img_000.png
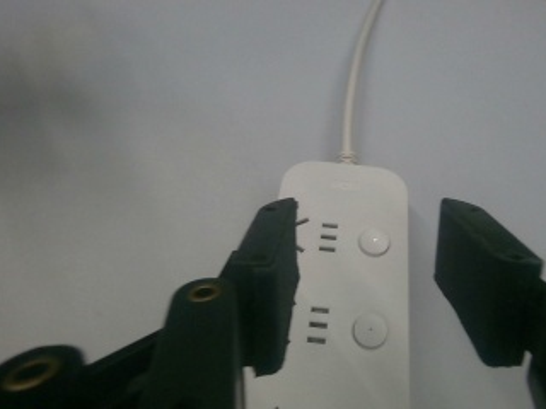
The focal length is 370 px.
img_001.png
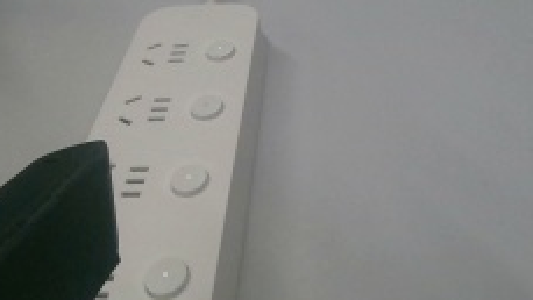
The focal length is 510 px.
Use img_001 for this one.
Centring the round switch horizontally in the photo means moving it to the right.
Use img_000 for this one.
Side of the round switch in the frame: right.
